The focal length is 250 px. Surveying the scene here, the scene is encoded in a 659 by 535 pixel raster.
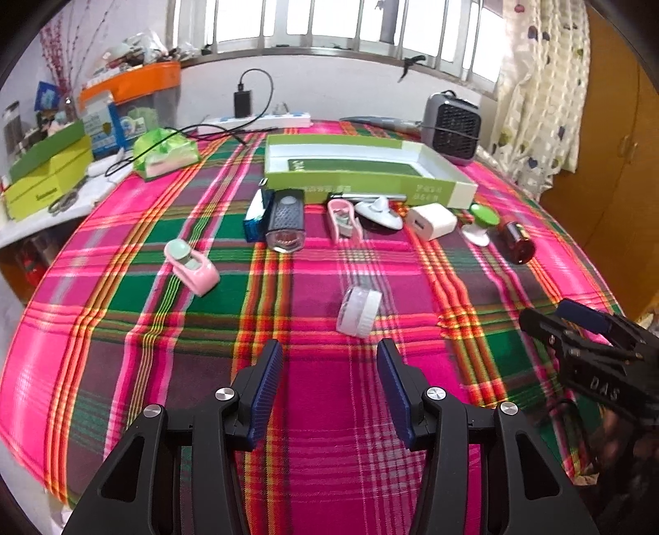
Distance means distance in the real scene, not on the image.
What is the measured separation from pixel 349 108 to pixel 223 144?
0.459 meters

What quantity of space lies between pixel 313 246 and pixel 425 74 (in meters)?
0.793

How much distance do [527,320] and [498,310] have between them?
0.089 ft

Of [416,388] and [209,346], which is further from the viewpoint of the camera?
[209,346]

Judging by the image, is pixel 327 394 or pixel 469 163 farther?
pixel 469 163

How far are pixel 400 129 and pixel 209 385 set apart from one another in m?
0.643

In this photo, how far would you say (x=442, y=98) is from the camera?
0.323 m

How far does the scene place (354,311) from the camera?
128 millimetres

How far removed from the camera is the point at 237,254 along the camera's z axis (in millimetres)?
182

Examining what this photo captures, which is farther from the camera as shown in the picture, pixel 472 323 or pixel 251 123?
pixel 251 123

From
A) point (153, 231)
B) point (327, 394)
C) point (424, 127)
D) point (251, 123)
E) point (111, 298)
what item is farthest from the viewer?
point (251, 123)

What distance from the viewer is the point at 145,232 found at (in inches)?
7.73

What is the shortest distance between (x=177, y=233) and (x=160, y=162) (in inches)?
6.53

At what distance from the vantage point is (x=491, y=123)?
67.7 centimetres

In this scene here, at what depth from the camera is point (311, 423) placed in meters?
0.106

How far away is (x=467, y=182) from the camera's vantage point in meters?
0.264

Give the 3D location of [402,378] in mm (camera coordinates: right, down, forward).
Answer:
(26, 35, 84)

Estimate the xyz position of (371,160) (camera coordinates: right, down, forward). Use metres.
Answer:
(0.063, -0.176, 0.340)

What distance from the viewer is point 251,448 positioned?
0.063 metres

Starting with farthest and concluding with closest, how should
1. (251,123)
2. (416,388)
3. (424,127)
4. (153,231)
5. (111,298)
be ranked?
(251,123), (424,127), (153,231), (111,298), (416,388)

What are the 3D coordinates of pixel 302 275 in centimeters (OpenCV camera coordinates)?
(-1.7, -0.3, 17.2)

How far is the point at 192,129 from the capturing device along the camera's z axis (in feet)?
1.505

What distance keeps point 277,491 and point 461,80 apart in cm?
102.8
